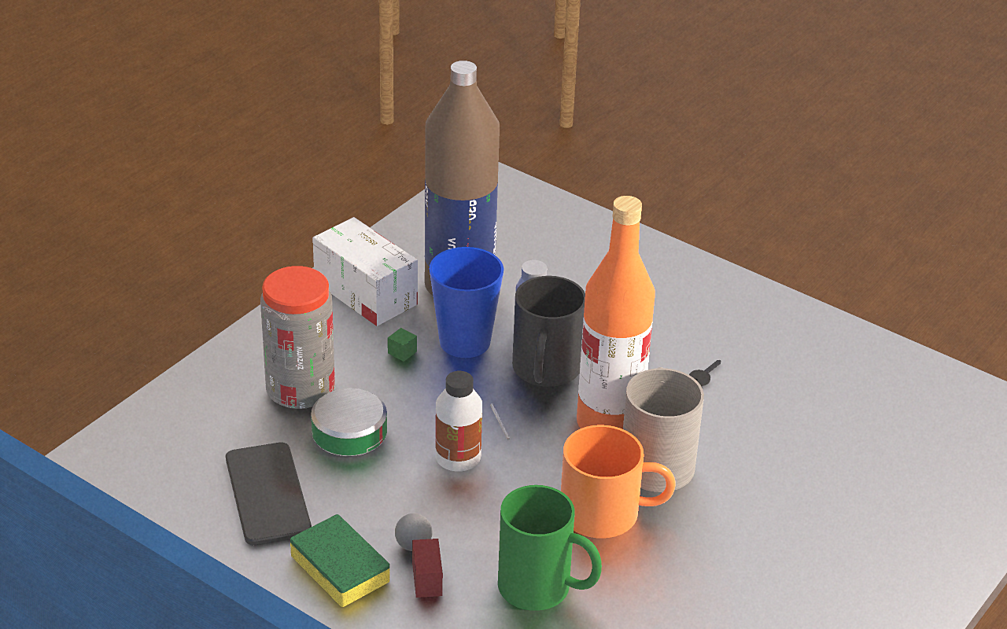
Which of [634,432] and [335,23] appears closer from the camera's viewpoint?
[634,432]

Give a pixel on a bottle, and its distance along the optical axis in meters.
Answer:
[460,169], 2.218 meters

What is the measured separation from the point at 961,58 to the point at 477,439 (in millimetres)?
2546

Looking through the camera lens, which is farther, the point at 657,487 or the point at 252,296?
the point at 252,296

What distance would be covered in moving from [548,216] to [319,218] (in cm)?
128.8

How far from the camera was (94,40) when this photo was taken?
423.2cm

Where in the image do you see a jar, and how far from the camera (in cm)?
(297,336), 210.2 cm

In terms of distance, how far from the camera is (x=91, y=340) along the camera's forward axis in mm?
3390

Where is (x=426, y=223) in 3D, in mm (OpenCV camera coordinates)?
(-93, -111, 2300)

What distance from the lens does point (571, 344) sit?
7.189 ft

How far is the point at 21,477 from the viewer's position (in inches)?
52.20

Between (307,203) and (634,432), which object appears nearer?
(634,432)

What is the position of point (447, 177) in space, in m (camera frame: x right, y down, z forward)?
(-0.066, -0.162, 2.228)

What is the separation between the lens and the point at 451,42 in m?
4.27

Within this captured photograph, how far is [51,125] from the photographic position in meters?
3.95

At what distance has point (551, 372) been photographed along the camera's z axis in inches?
86.83

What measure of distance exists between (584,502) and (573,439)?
0.07 m

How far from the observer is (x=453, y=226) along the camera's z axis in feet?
7.44
